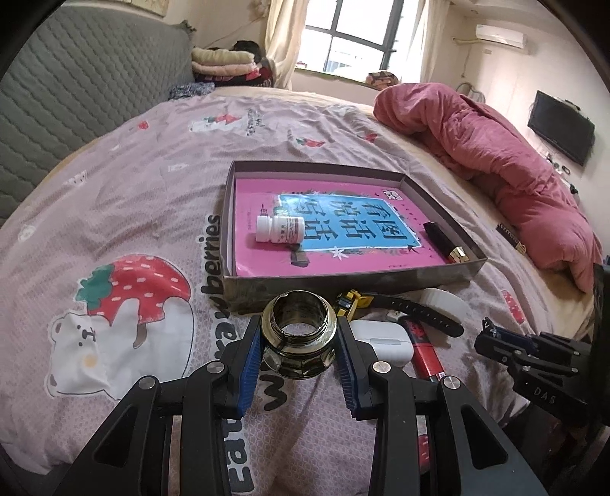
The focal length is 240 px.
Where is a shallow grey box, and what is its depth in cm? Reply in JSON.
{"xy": [246, 295], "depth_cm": 17.4}
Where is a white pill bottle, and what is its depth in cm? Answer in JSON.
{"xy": [280, 228], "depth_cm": 22.2}
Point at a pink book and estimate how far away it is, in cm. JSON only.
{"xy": [358, 228], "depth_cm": 27.9}
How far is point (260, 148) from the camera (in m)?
0.427
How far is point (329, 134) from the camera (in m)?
0.550
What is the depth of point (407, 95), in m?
0.770
